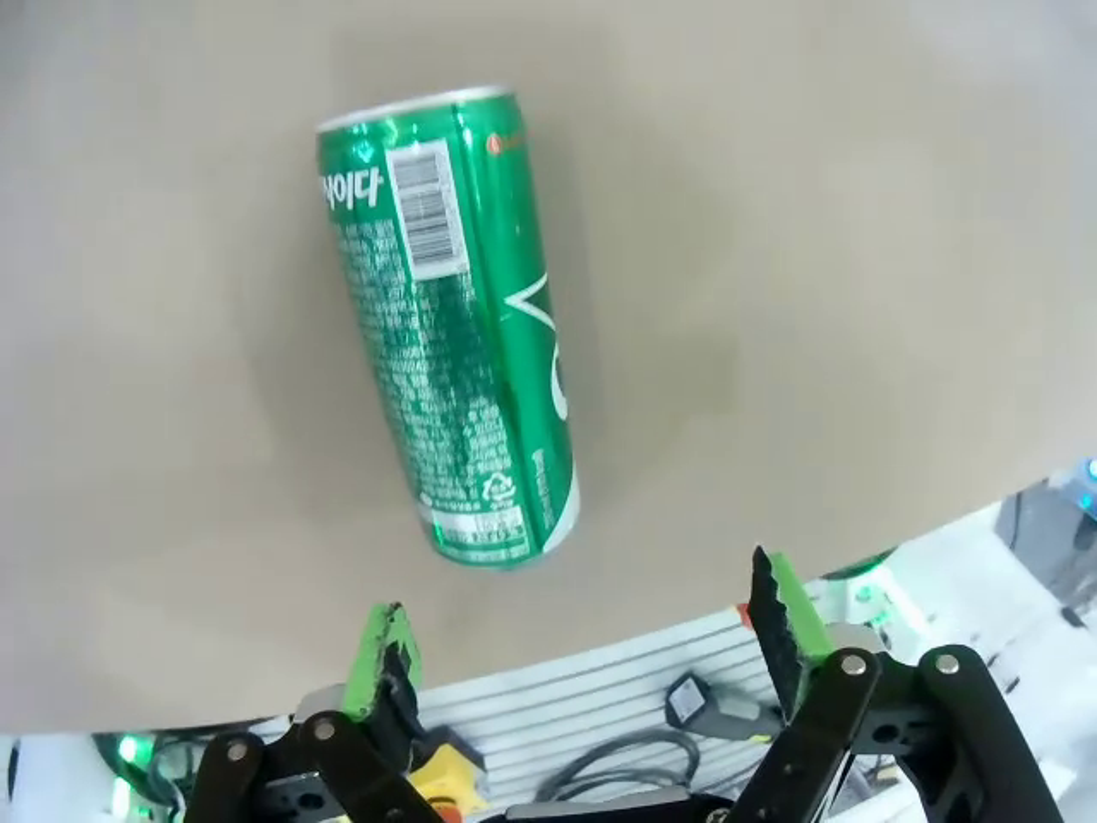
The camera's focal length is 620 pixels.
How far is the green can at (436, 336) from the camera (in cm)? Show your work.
Physical size ≈ 4.8 cm
Opposite edges: (366, 348), (552, 317)
Size in pixels = √((552 - 366)² + (348 - 317)²) = 189 px
Depth = focal length · physical size / size in pixels = 620 · 4.8 / 189 = 15.7 cm
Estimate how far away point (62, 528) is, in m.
0.192
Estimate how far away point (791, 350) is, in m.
0.231
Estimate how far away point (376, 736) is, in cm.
10.0
